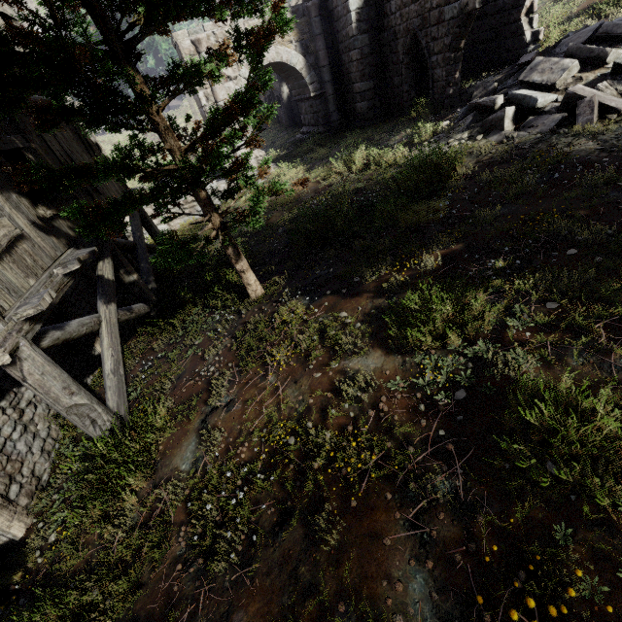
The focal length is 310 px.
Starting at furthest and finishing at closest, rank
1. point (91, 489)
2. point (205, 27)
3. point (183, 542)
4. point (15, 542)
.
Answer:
point (205, 27) > point (15, 542) > point (91, 489) > point (183, 542)

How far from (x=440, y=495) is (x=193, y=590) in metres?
2.80

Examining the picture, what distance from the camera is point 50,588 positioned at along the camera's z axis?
14.1ft

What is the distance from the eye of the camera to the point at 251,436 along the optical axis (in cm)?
445

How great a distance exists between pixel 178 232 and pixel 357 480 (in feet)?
50.7

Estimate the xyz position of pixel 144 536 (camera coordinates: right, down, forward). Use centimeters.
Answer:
(-216, 293, 404)

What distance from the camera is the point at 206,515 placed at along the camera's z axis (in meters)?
3.88

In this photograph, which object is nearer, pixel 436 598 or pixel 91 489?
pixel 436 598

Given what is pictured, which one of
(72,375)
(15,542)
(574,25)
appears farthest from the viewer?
(574,25)

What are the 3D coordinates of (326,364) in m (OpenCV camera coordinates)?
(0.23, 0.83, 4.79)

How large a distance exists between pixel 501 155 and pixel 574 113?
1.82m

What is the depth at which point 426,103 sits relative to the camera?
44.2ft

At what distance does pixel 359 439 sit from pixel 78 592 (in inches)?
157

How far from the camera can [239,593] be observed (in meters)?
3.03

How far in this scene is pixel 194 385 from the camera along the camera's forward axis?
608 cm

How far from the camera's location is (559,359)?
3410 millimetres

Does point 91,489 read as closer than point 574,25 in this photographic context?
Yes

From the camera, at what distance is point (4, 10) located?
7746 millimetres

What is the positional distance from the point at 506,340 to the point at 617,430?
145 cm

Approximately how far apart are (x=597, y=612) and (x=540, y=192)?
580cm

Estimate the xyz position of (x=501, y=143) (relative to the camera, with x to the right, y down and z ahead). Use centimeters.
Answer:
(494, -436, 809)

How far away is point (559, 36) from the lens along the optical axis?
38.0 ft

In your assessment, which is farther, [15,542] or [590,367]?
[15,542]
